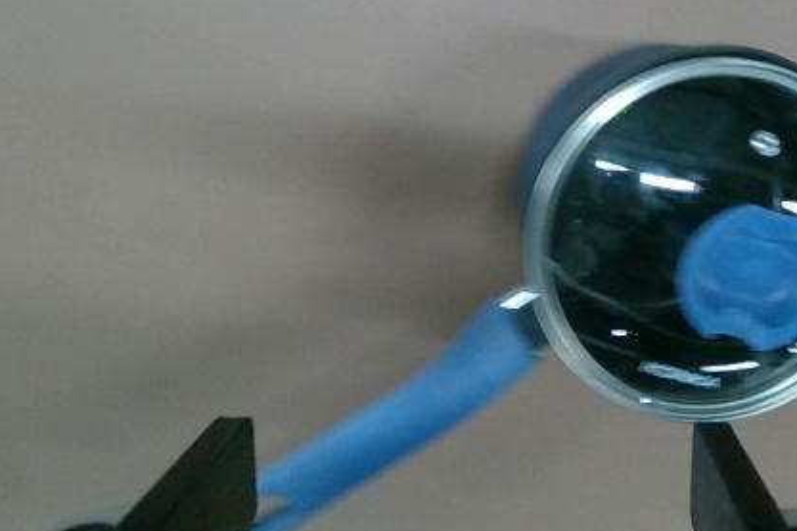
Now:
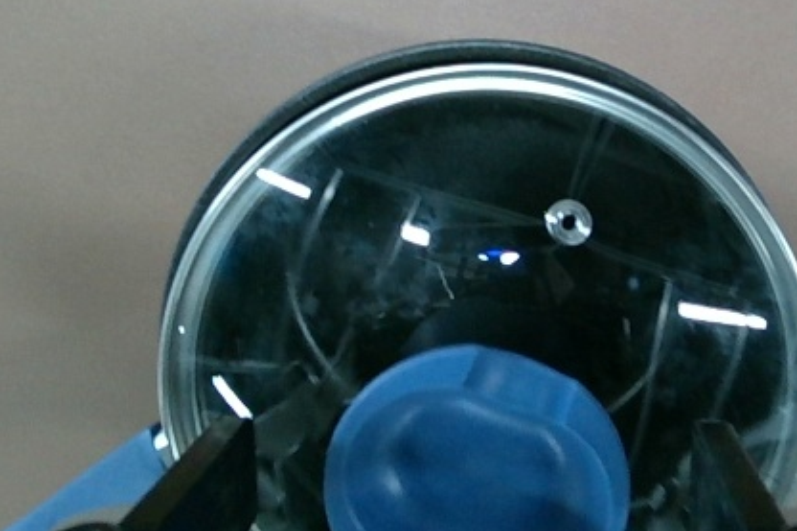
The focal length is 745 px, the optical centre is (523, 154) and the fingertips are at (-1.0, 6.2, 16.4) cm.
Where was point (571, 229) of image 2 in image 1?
[768, 146]
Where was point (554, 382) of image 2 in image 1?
[786, 219]
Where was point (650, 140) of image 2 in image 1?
out of view
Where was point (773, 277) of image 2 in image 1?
out of view
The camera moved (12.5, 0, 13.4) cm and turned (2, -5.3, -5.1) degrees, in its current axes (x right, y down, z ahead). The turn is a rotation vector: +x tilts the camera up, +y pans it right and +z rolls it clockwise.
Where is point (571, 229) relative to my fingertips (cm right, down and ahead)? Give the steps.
Match in image 1: (768, 146)
Lens distortion: small
Without the rotation = (768, 146) rotated by (-2, 5.3, 5.1) degrees = (846, 198)
Parallax in x = 846 − 571 = 275 px
Pixels from centre = 846 − 523 = 323 px
Depth = (focal length × move right − pixels from centre × move ahead) ÷ parallax = (745 × 12.5 − 323 × 13.4) ÷ 275 = (9312.5 − 4328.2) ÷ 275 = 4984.3 ÷ 275 = 18.1 cm
Right of the camera = (x − centre x) × depth ÷ focal length = (571 − 523) × 18.1 ÷ 745 = 1.2 cm
Down from the camera = (y − centre y) × depth ÷ focal length = (229 − 154) × 18.1 ÷ 745 = 1.8 cm
From the fingertips = (right, down, depth) − fingertips = (1.2, 1.8, 18.1) − (-1.0, 6.2, 16.4) = (2.2, -4.4, 1.7) cm
Is that point where the fingertips would close? no
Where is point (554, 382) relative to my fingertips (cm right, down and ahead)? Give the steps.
Match in image 1: (786, 219)
Lens distortion: small
Without the rotation = (786, 219) rotated by (-2, 5.3, 5.1) degrees = (859, 276)
Parallax in x = 859 − 554 = 305 px
Pixels from centre = 859 − 523 = 336 px
Depth = (focal length × move right − pixels from centre × move ahead) ÷ parallax = (745 × 12.5 − 336 × 13.4) ÷ 305 = (9312.5 − 4502.4) ÷ 305 = 4810.1 ÷ 305 = 15.8 cm
Right of the camera = (x − centre x) × depth ÷ focal length = (554 − 523) × 15.8 ÷ 745 = 0.7 cm
Down from the camera = (y − centre y) × depth ÷ focal length = (382 − 154) × 15.8 ÷ 745 = 4.8 cm
From the fingertips = (right, down, depth) − fingertips = (0.7, 4.8, 15.8) − (-1.0, 6.2, 16.4) = (1.7, -1.4, -0.6) cm
Is that point where the fingertips would close? maybe
